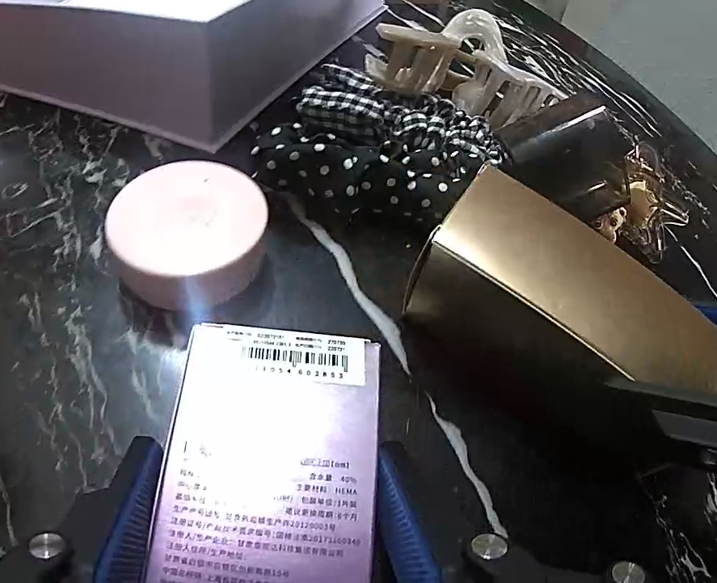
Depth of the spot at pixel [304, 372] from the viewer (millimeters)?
about 122 millimeters
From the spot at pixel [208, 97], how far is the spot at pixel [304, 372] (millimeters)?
about 115 millimeters
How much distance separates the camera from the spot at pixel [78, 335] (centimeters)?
about 13.4 centimeters
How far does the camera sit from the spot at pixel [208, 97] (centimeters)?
about 17.2 centimeters
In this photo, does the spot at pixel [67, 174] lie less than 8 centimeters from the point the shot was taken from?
no
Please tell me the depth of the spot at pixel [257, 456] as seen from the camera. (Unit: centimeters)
about 10.7 centimeters
